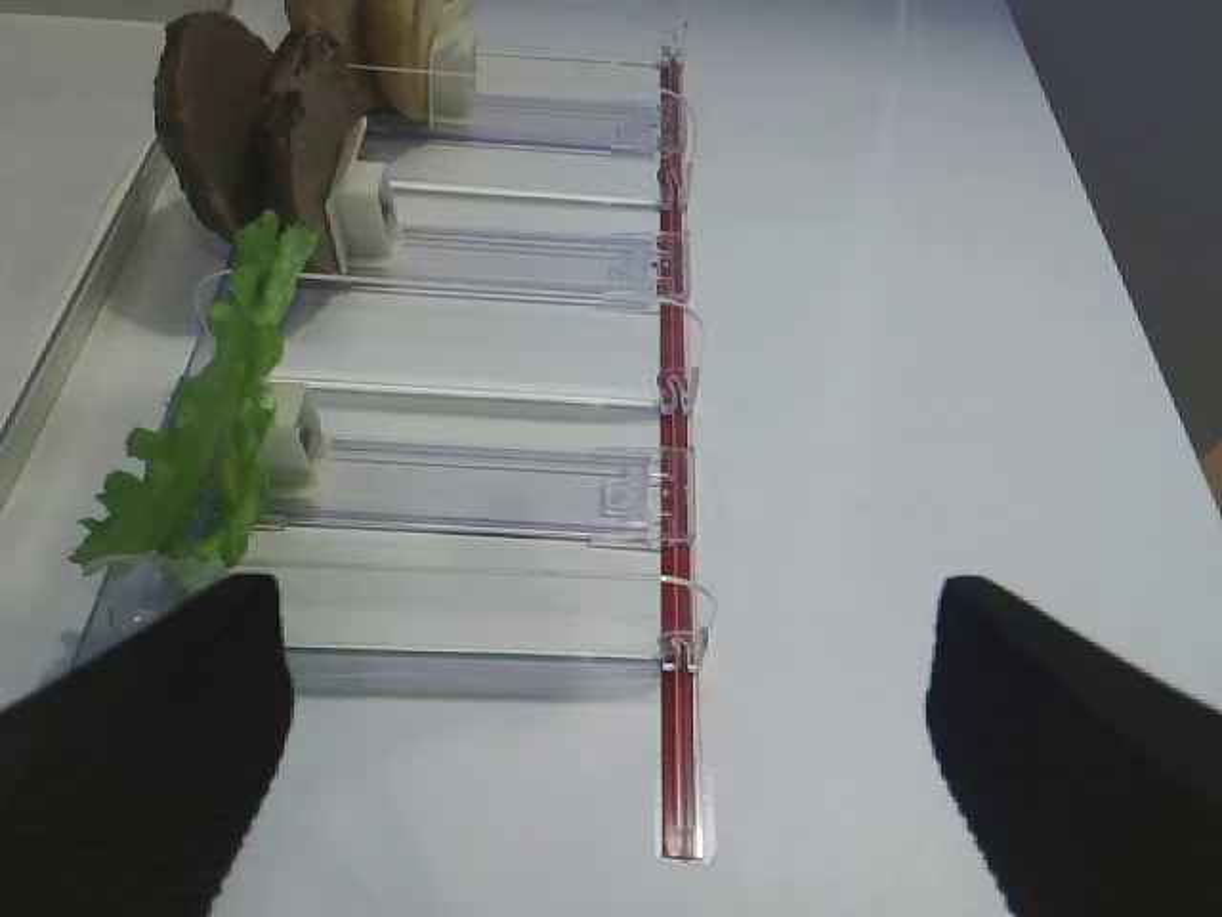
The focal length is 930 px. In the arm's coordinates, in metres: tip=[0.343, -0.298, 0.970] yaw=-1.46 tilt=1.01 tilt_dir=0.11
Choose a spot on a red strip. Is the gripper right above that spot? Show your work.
Red strip: at (673, 480)
Spot straight below the gripper: (605, 880)
Gap right in the picture ≈ 0.024 m
Gap up in the picture ≈ 0.132 m
Picture right, in the arm's axes = (cos(yaw), sin(yaw)) = (cos(-1.46), sin(-1.46)) = (0.111, -0.994)
Picture up, in the arm's axes = (-sin(yaw), cos(yaw)) = (0.994, 0.111)
Move = gap right × picture right + gap up × picture up = 0.024 × (0.111, -0.994) + 0.132 × (0.994, 0.111) = (0.134, -0.009) m
Target = tip + move = (0.343, -0.298) + (0.134, -0.009) = (0.477, -0.307) m
Length of the move = √(0.134² + (-0.009)²) = 0.134 m
Lined up (within 0.02 m)? 0.134 ≥ 0.02, so no
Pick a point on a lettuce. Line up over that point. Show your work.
Lettuce: at (212, 430)
Spot straight below the gripper: (605, 880)
Gap right in the picture ≈ -0.101 m
Gap up in the picture ≈ 0.087 m
Picture right, in the arm's axes = (cos(yaw), sin(yaw)) = (cos(-1.46), sin(-1.46)) = (0.111, -0.994)
Picture up, in the arm's axes = (-sin(yaw), cos(yaw)) = (0.994, 0.111)
Move = gap right × picture right + gap up × picture up = -0.101 × (0.111, -0.994) + 0.087 × (0.994, 0.111) = (0.075, 0.110) m
Target = tip + move = (0.343, -0.298) + (0.075, 0.110) = (0.418, -0.188) m
Length of the move = √(0.075² + 0.110²) = 0.133 m
Lined up to begin with (within 0.02 m)? 0.133 ≥ 0.02, so no
